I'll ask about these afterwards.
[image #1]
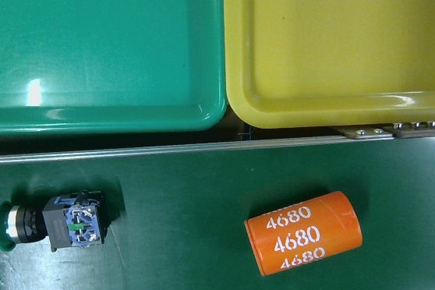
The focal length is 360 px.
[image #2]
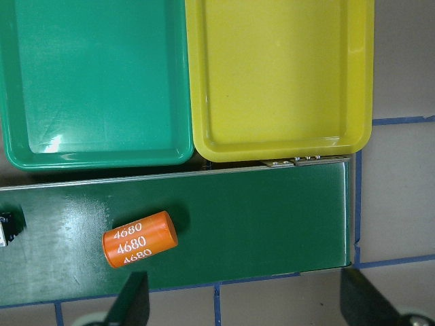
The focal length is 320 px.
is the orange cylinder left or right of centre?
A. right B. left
B.
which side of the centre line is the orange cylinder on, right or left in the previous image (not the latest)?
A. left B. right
B.
